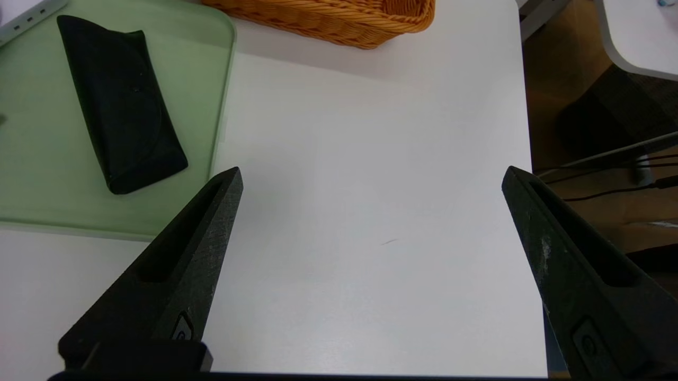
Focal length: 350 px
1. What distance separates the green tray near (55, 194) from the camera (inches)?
That's 12.7in.
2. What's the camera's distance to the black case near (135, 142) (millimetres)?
Close to 318mm.
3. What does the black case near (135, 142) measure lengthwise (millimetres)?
It comes to about 168mm.
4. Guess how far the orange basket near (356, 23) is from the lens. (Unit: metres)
Close to 0.363m.
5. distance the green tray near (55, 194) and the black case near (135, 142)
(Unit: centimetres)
About 9.3cm, straight-line.
